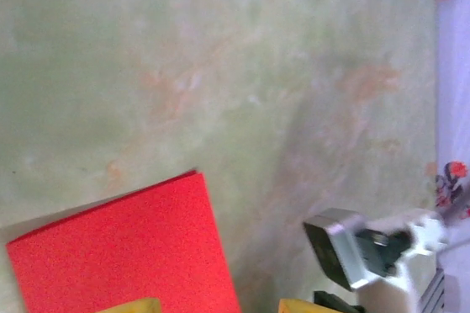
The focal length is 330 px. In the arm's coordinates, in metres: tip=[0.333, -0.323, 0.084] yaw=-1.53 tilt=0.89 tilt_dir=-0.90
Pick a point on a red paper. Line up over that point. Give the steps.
Red paper: at (146, 245)
Spot straight below the gripper: (104, 252)
Offset right in the image ~ 0.021 m
Offset up in the image ~ 0.001 m
Image right, in the arm's axes = (cos(yaw), sin(yaw)) = (cos(-1.53), sin(-1.53)) = (0.041, -0.999)
Image up, in the arm's axes = (-sin(yaw), cos(yaw)) = (0.999, 0.041)
Move = offset right * image right + offset up * image up = 0.021 * (0.041, -0.999) + 0.001 * (0.999, 0.041) = (0.002, -0.021) m
Target = tip + move = (0.333, -0.323) + (0.002, -0.021) = (0.335, -0.344) m
Length of the move = sqrt(0.002**2 + (-0.021)**2) = 0.021 m
Lined up before the move (within 0.02 m)? 0.021 >= 0.02, so no
